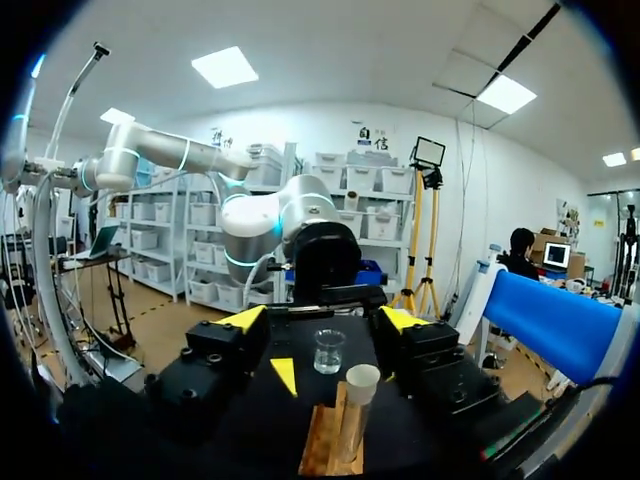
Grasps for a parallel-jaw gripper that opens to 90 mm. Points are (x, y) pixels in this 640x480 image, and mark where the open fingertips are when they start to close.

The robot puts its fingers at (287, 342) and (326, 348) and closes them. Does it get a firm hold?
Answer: No

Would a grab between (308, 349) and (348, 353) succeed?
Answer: Yes

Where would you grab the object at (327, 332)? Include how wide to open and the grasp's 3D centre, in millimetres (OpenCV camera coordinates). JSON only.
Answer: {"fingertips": [[308, 347], [348, 350]], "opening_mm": 84, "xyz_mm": [9, 244, 398]}

